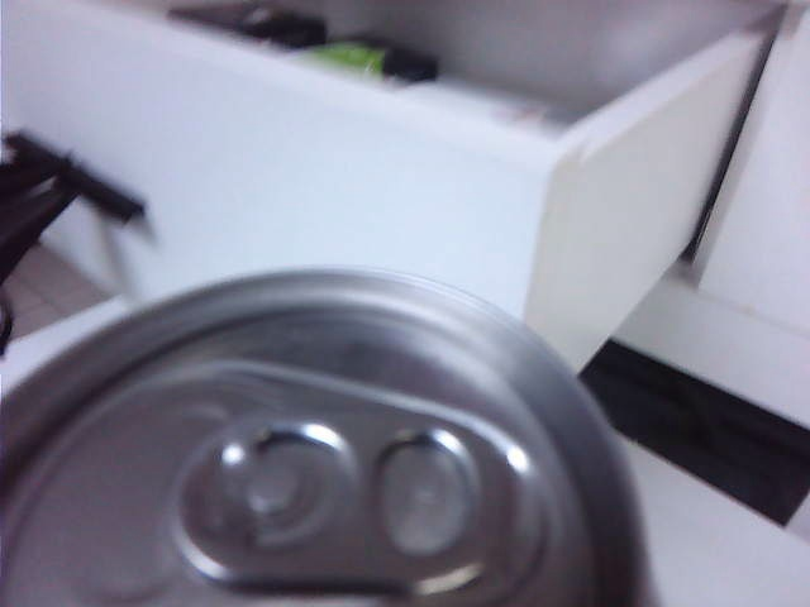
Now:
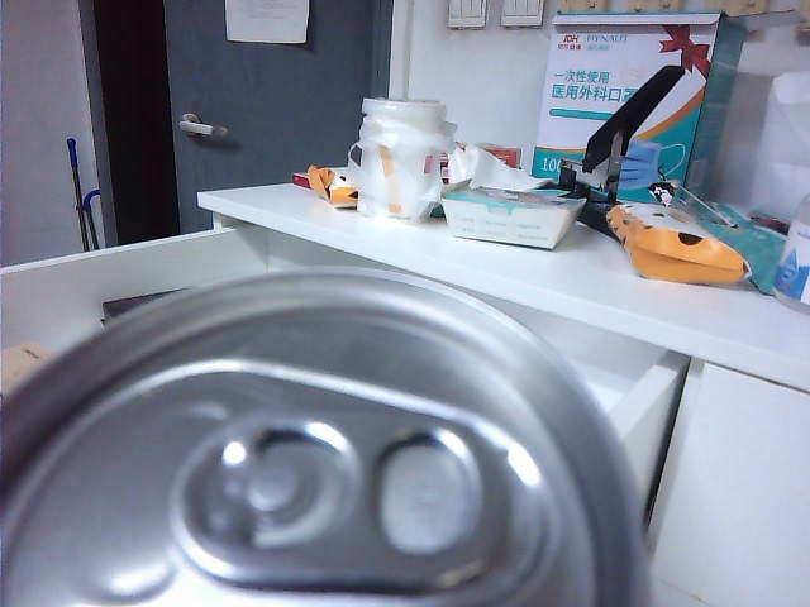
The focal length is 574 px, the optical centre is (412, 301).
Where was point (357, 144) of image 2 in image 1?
out of view
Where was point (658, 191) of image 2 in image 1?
out of view
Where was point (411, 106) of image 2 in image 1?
out of view
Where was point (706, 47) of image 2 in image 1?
out of view
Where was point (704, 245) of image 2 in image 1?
out of view
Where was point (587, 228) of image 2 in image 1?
out of view
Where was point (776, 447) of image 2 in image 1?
out of view
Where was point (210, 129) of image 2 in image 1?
out of view
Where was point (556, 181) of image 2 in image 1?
out of view
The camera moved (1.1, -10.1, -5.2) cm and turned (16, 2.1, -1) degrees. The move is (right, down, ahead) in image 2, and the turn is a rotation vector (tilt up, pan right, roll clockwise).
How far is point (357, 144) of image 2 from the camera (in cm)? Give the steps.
Same point in image 1: out of view, so can't triangulate
Depth by eye ≈ 64.2 cm
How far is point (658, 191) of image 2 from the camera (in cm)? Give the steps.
Same point in image 1: out of view, so can't triangulate
Depth by eye ≈ 66.8 cm
